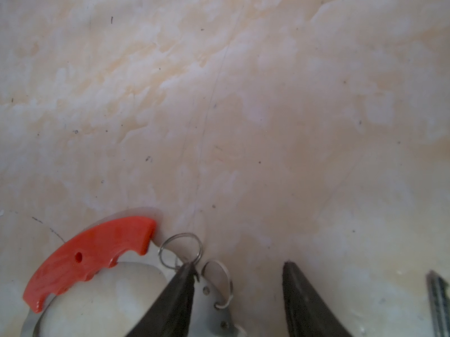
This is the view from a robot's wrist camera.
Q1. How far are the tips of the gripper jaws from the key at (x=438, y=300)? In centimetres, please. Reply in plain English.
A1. The gap from the gripper tips to the key at (x=438, y=300) is around 8.7 centimetres.

